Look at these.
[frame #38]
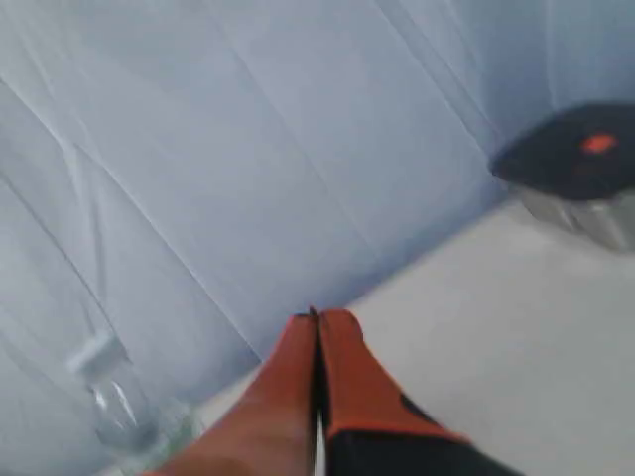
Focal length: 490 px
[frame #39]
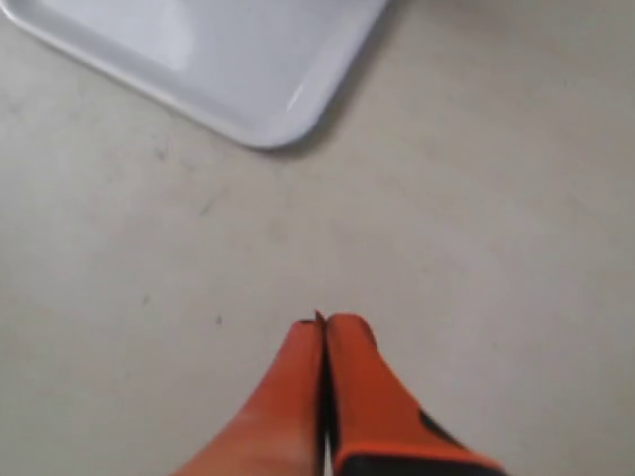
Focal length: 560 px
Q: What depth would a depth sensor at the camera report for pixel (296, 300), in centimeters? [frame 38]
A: 82.1 cm from the camera.
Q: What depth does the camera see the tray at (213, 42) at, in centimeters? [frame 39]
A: Roughly 29.9 cm from the viewpoint.
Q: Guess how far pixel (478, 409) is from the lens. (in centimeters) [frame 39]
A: Somewhere near 27.4 cm.
